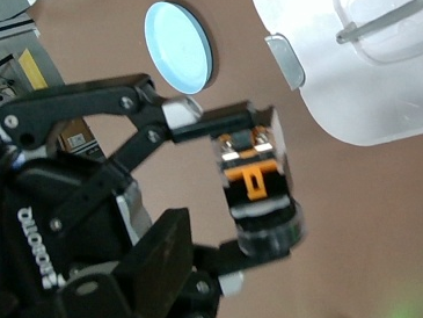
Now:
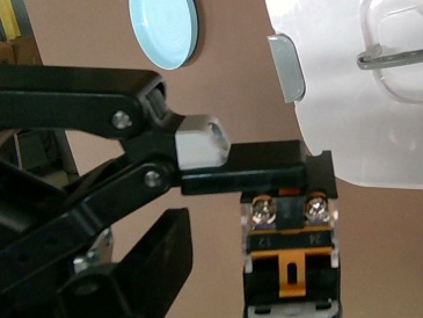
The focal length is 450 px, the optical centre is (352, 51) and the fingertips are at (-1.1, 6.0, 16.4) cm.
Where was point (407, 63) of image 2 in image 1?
[376, 30]
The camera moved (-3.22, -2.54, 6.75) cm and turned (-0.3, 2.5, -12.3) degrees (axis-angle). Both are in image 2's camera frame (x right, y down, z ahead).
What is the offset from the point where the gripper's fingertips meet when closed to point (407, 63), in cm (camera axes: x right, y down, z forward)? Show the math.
In image 1: (376, 30)
Lens distortion: small
Corrected for the turn = (376, 30) rotated by (0.3, -2.5, 12.3) degrees = (361, 31)
Parallax in x = 361 − 407 = -46 px
Pixels from centre = 361 − 352 = 9 px
Depth = (focal length × move right − pixels from centre × move ahead) ÷ parallax = (450 × (-3.22) − 9 × 6.75) ÷ (-46) = (-1449 − 60.75) ÷ (-46) = -1509.75 ÷ (-46) = 32.8 cm
Right of the camera = (x − centre x) × depth ÷ focal length = (407 − 352) × 32.8 ÷ 450 = 4.0 cm
Down from the camera = (y − centre y) × depth ÷ focal length = (63 − 51) × 32.8 ÷ 450 = 0.9 cm
Offset = (right, down, depth) − fingertips = (4.0, 0.9, 32.8) − (-1.1, 6.0, 16.4) = (5.1, -5.1, 16.4) cm
Would the fingertips close on that exact spot? no
